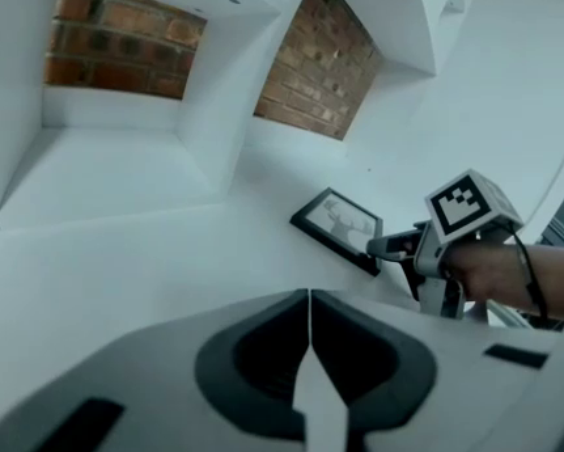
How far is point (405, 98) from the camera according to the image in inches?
22.75

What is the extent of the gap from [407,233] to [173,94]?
0.54m

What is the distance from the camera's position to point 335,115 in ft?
2.58

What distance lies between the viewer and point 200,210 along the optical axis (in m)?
0.24

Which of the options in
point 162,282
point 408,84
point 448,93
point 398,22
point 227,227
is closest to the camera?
point 162,282

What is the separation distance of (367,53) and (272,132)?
61.0 cm

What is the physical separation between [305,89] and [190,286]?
69.1cm

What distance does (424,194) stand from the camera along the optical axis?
63.0 cm

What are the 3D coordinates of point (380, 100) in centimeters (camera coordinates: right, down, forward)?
(40.0, -51.7, 64.8)

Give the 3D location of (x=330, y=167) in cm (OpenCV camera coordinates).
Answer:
(16.2, -19.9, 63.1)

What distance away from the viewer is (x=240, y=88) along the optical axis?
7.66 inches

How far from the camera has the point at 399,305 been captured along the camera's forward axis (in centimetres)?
23.6

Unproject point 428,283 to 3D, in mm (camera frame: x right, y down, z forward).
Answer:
(156, 69, 180)

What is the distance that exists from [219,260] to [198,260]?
0.02 m

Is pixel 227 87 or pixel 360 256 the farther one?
pixel 360 256

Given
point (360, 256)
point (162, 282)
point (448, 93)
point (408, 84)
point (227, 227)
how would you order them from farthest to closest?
1. point (408, 84)
2. point (448, 93)
3. point (360, 256)
4. point (227, 227)
5. point (162, 282)

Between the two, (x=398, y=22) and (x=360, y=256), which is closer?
(x=360, y=256)

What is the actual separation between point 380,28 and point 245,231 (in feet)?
2.35

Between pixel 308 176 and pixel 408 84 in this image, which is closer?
pixel 308 176

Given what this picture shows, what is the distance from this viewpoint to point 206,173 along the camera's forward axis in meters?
0.28

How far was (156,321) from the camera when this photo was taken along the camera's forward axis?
5.24 inches

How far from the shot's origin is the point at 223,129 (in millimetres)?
232

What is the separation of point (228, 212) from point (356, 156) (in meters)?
0.72
